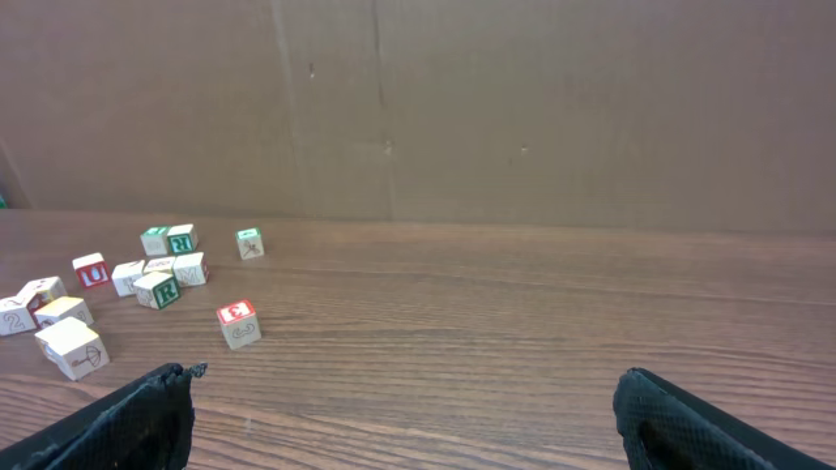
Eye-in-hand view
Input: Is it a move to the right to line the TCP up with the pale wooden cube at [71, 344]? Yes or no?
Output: No
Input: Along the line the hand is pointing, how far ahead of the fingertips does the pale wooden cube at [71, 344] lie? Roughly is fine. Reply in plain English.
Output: Only counting the approach direction, the pale wooden cube at [71, 344] is forward of the fingertip plane by 9in.
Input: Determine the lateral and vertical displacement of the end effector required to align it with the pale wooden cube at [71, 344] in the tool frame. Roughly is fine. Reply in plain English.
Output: The sideways and vertical offset from the gripper's axis to the pale wooden cube at [71, 344] is 12in left and 7in down.
